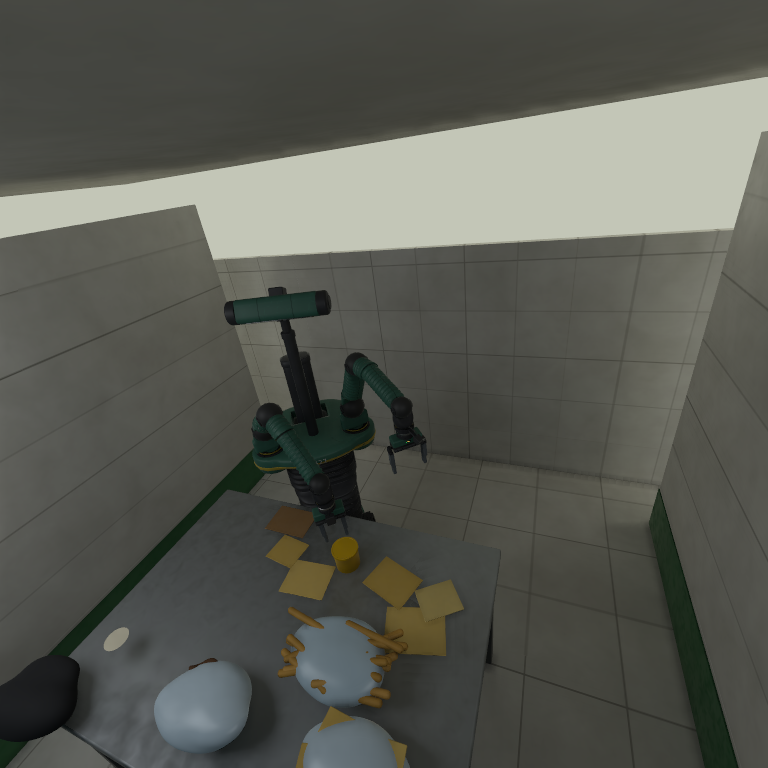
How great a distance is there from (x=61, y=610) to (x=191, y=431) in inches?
41.20

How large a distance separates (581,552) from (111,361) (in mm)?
2751

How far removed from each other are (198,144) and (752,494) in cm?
202.2

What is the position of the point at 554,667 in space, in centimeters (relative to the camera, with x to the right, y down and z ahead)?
(77.0, 128.0, 178.2)

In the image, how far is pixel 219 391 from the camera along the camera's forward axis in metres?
2.70

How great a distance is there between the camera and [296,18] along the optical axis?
0.33 meters

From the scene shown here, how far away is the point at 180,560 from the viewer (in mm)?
1669

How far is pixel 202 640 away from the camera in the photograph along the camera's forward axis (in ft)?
4.46

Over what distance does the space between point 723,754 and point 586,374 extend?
5.587 ft

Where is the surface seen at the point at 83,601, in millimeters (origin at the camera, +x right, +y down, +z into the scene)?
(-1499, 1085, 1969)

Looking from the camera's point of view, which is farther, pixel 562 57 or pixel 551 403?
pixel 551 403

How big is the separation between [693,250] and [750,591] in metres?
1.52

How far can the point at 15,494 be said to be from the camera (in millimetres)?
1678

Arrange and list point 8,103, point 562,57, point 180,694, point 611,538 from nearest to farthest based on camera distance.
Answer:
1. point 8,103
2. point 562,57
3. point 180,694
4. point 611,538

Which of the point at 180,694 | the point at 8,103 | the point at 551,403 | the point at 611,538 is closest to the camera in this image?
the point at 8,103

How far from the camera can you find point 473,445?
9.821 feet

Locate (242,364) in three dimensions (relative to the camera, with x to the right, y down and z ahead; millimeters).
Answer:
(-1035, -143, 2888)

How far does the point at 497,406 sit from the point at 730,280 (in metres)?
1.44

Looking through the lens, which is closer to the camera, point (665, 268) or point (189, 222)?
point (665, 268)

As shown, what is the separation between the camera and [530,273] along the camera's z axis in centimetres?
224.7

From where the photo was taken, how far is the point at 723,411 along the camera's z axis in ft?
5.03

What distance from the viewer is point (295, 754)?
105.9 centimetres

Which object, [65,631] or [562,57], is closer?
[562,57]
